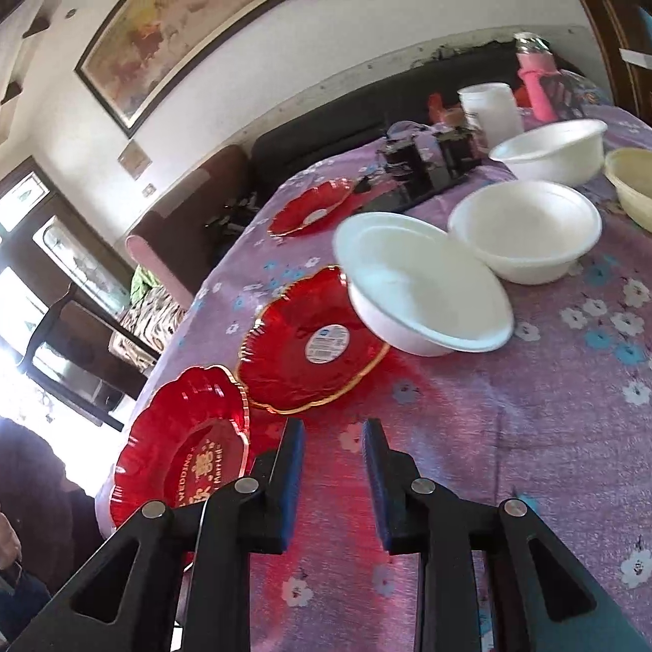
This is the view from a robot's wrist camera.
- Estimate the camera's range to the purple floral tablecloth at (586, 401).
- 13.9 centimetres.
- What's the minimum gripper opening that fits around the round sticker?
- 4.6 centimetres.
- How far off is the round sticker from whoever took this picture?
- 29.4 centimetres.
